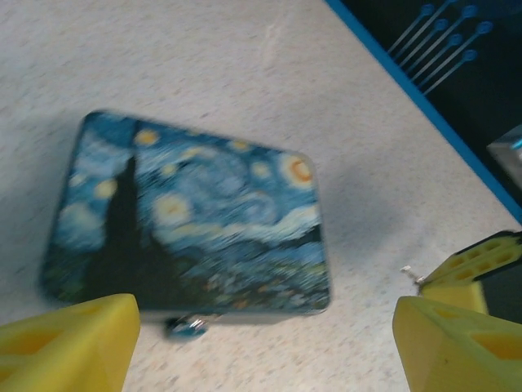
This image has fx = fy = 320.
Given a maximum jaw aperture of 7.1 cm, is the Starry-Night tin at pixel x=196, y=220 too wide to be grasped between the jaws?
Yes.
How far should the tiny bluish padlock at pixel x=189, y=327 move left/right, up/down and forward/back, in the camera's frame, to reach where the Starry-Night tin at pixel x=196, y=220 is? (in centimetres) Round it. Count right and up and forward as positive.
+1, +7, -1
